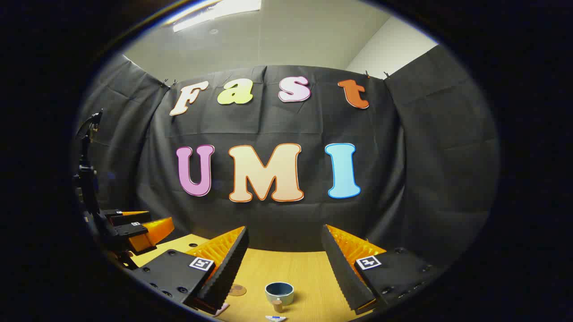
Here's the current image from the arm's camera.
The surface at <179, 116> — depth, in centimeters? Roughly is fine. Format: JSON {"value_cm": 69}
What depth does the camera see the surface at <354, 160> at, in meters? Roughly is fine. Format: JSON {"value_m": 0.68}
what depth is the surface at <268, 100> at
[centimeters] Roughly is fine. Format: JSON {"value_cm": 78}
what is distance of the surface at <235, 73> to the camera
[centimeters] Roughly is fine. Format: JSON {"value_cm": 77}
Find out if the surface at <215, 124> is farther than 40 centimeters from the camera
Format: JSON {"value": true}
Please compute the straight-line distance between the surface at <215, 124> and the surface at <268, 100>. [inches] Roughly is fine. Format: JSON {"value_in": 14}
